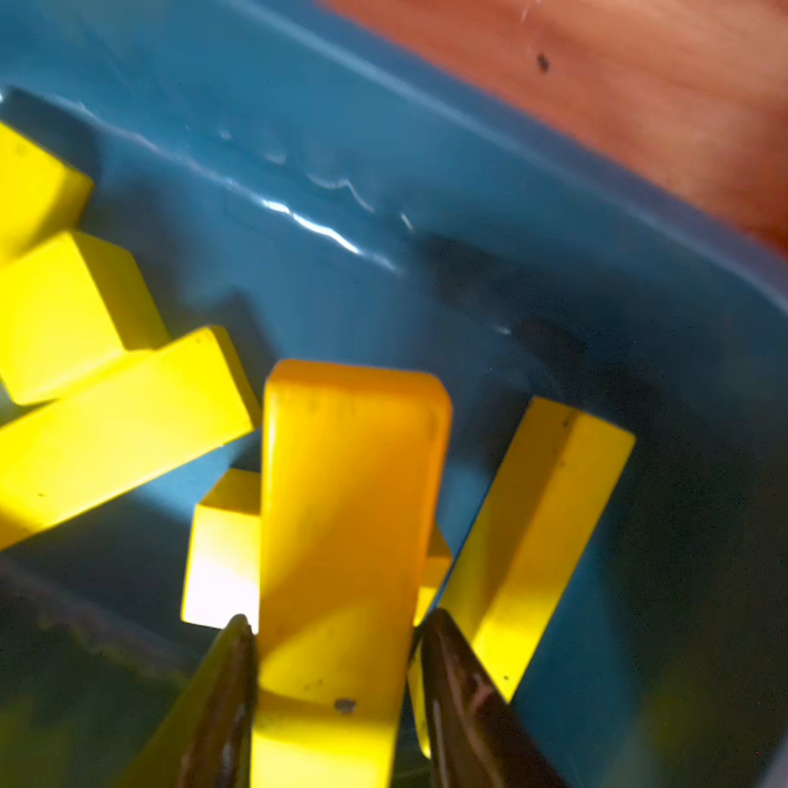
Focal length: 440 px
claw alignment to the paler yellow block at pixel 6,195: Left 8.9 cm; up 7.8 cm.
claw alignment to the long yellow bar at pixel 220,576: Left 3.0 cm; up 0.2 cm.
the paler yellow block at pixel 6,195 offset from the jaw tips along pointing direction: 6.1 cm.
